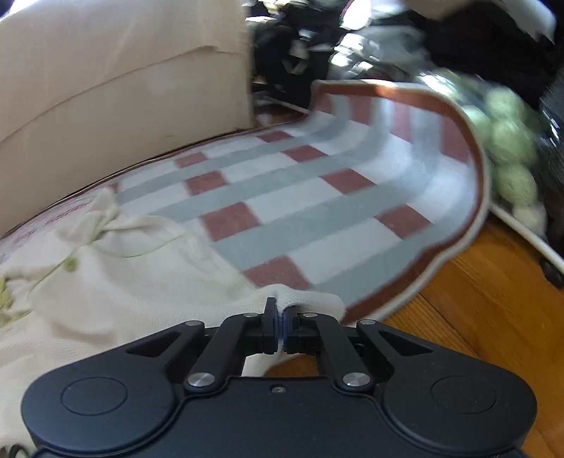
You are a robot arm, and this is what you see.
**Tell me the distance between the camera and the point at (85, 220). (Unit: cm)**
34.7

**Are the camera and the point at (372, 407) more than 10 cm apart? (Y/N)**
N

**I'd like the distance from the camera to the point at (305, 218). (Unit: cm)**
34.4

